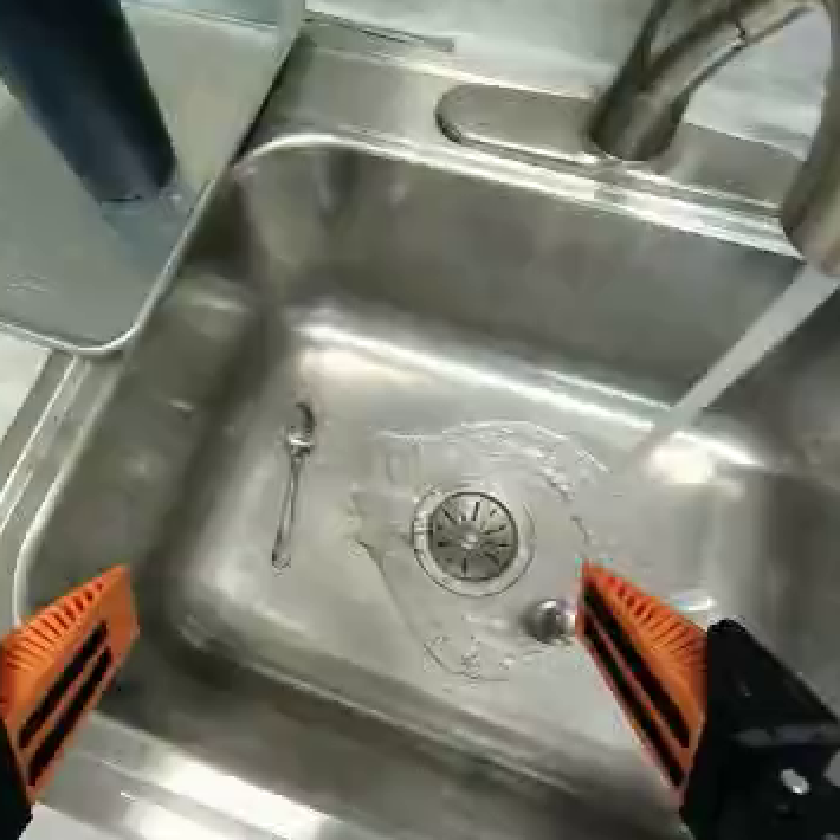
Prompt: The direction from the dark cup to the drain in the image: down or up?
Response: Down

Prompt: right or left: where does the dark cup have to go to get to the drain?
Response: Right

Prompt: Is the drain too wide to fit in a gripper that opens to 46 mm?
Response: Yes

